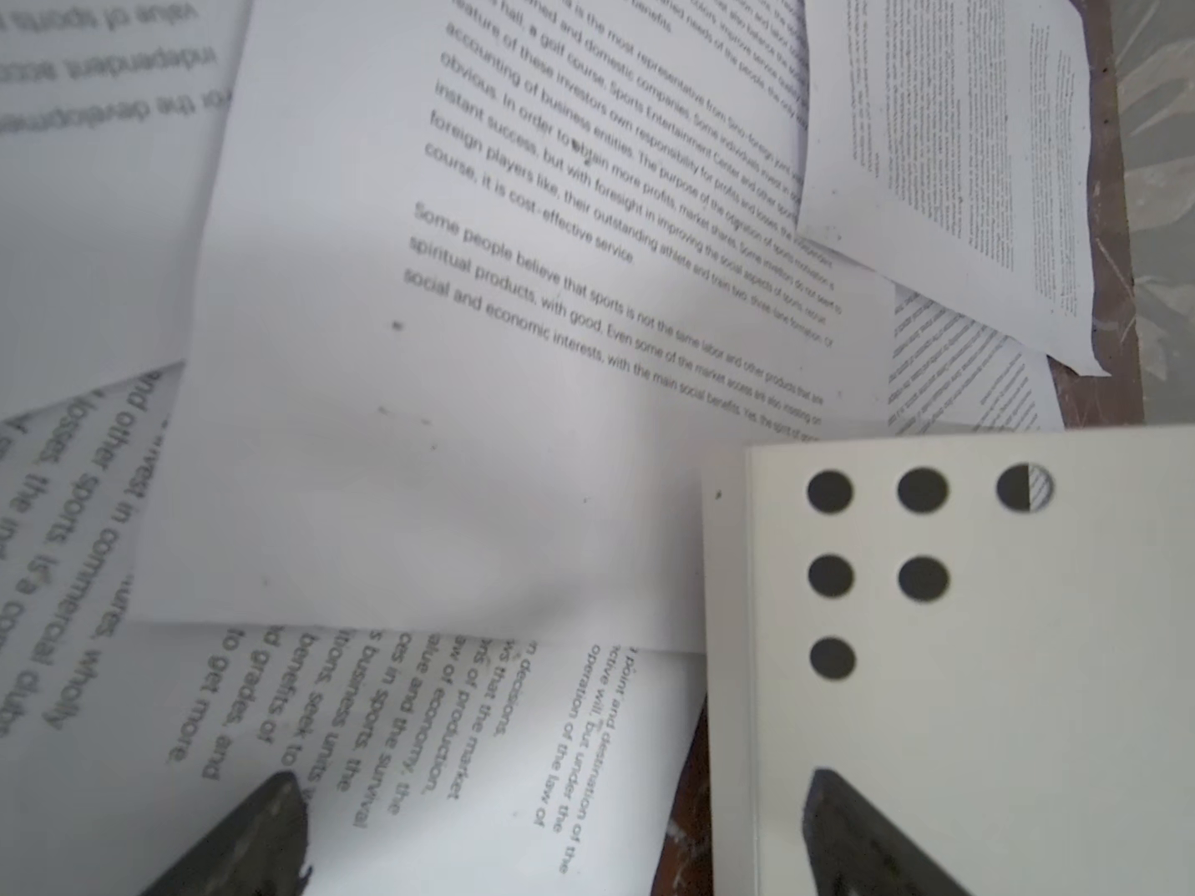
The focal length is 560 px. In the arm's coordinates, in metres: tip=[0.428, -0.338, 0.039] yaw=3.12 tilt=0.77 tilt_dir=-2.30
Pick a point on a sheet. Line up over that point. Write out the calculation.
Sheet: pixel (6, 748)
Going straight down, the gripper lands at: (481, 760)
Gap right in the image ≈ -0.072 m
Gap up in the image ≈ 0.015 m
Image right, in the arm's axes = (cos(yaw), sin(yaw)) = (cos(3.12), sin(3.12)) = (-1.000, 0.022)
Image up, in the arm's axes = (-sin(yaw), cos(yaw)) = (-0.022, -1.000)
Move = gap right × image right + gap up × image up = -0.072 × (-1.000, 0.022) + 0.015 × (-0.022, -1.000) = (0.072, -0.017) m
Goal = tip + move = (0.428, -0.338) + (0.072, -0.017) = (0.500, -0.355) m
Distance to move = √(0.072² + (-0.017)²) = 0.074 m
Lined up before moving (within 0.02 m)? 0.074 ≥ 0.02, so no
